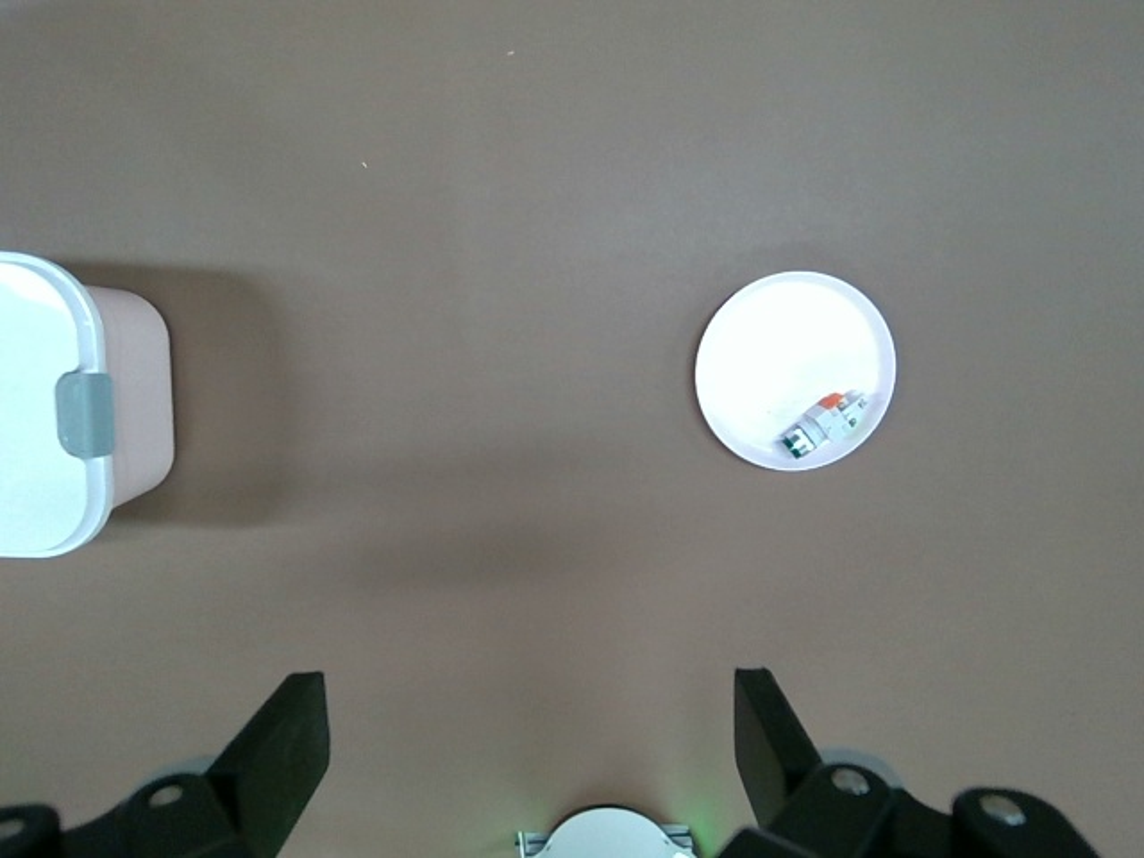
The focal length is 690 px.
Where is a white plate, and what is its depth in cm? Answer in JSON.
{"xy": [796, 338], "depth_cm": 64.6}
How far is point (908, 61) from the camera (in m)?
0.611
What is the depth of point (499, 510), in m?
0.688
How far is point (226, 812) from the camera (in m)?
0.107
